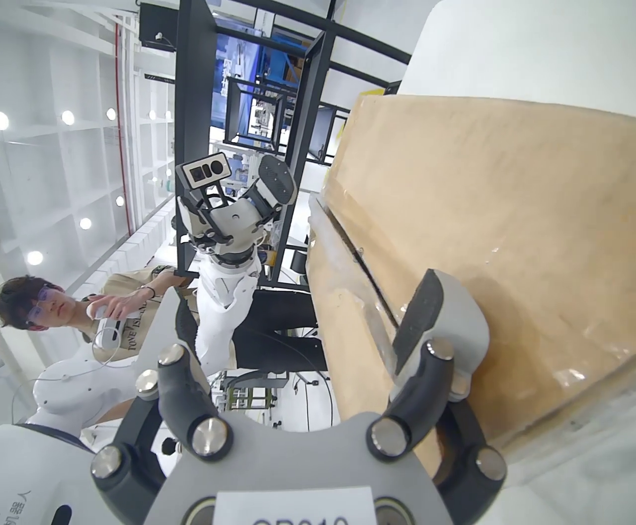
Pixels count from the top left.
Operator: hey which is further back, point (113, 476) or point (499, 241)
Robot: point (499, 241)
Operator: Out of point (97, 337) and point (151, 459), which is closer in?
Robot: point (151, 459)
Operator: Work out whether point (516, 300) or point (58, 402) is the more distant one.
Robot: point (58, 402)
Operator: Estimate the distance from the camera to point (499, 444). Measure in millimeters.
Robot: 73
